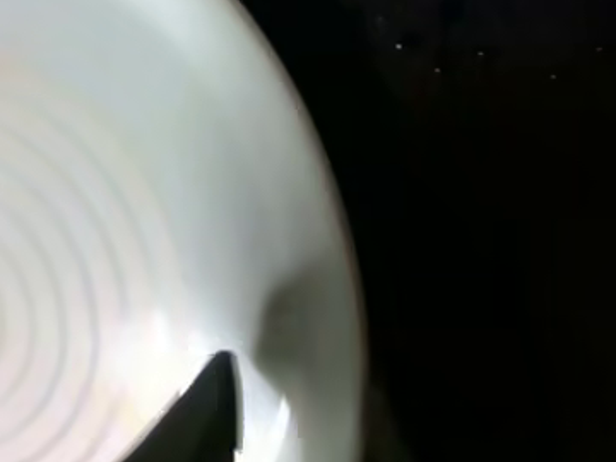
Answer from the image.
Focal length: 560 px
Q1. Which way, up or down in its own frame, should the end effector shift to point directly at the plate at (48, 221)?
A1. Up.

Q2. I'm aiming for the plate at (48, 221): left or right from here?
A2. Left.

